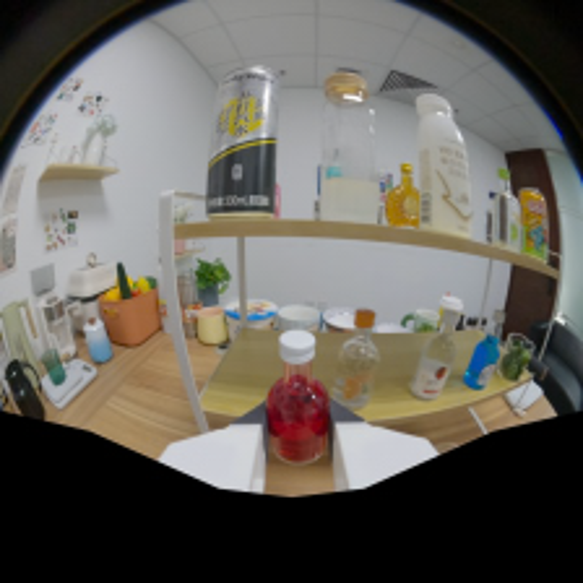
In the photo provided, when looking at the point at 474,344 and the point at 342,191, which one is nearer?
the point at 342,191

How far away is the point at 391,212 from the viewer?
252 millimetres

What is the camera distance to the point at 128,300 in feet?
1.655

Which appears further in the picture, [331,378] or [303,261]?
[303,261]

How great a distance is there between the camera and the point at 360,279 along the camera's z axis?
1991 millimetres

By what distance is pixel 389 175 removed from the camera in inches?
67.21

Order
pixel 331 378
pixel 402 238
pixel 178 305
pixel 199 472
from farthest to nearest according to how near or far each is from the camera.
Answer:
pixel 331 378
pixel 178 305
pixel 402 238
pixel 199 472

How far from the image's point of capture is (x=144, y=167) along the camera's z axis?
0.894m

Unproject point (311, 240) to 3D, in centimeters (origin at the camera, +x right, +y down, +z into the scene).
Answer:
(16.7, -45.3, 192.6)

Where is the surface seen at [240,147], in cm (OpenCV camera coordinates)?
(-3.6, -10.2, 13.2)

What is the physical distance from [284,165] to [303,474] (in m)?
2.047

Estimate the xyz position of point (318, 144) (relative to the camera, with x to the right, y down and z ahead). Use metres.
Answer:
(0.240, -1.315, 1.688)

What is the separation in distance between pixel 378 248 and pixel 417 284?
552 millimetres

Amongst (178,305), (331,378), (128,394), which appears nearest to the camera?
(178,305)

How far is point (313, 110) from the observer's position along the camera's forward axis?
158.8 cm

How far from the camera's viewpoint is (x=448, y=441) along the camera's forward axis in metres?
0.260

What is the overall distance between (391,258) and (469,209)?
195.6 cm

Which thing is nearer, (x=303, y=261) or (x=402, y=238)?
(x=402, y=238)

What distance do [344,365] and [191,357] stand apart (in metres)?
0.480

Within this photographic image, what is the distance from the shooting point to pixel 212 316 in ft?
1.938

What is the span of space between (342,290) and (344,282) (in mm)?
76

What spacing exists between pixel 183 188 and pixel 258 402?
5.301 ft

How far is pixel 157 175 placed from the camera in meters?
1.032
